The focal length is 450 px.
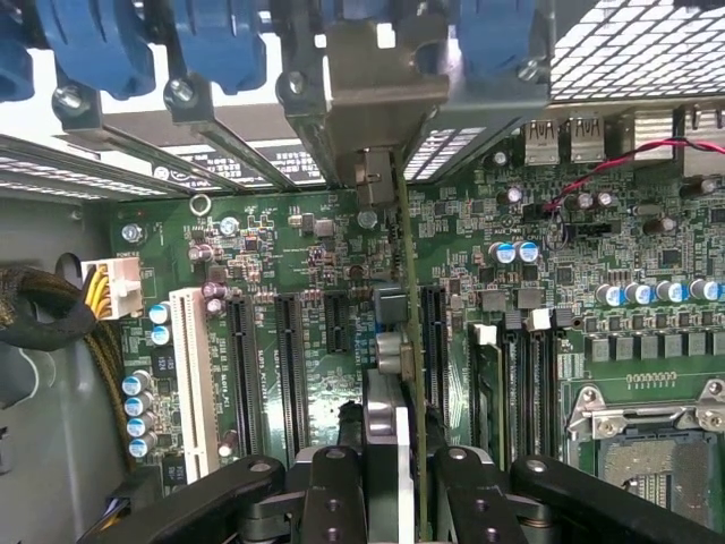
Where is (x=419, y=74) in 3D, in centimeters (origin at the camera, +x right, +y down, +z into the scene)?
(1.0, -3.5, 7.7)

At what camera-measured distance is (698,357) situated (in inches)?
7.60

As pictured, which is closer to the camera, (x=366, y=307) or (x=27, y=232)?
(x=27, y=232)

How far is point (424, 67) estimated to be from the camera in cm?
7.7

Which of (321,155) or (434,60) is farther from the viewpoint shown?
(321,155)

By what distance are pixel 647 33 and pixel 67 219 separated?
0.644ft

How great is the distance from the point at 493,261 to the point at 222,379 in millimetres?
127

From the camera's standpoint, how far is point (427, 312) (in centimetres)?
18.6

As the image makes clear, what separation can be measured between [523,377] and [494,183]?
0.278ft

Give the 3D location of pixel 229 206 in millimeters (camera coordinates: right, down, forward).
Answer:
(-56, -30, 188)

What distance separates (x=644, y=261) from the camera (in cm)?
19.0

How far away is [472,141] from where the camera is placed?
0.109m

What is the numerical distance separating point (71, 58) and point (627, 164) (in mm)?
184

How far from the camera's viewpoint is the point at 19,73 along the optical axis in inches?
2.86

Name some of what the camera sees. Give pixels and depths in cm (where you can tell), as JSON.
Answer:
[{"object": "motherboard", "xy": [283, 272], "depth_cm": 19.0}, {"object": "gpu", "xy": [398, 374]}]

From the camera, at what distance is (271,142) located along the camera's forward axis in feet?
0.341

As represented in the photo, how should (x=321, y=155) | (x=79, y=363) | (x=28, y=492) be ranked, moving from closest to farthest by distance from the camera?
(x=321, y=155) < (x=28, y=492) < (x=79, y=363)

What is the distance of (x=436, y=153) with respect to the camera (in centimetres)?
12.2
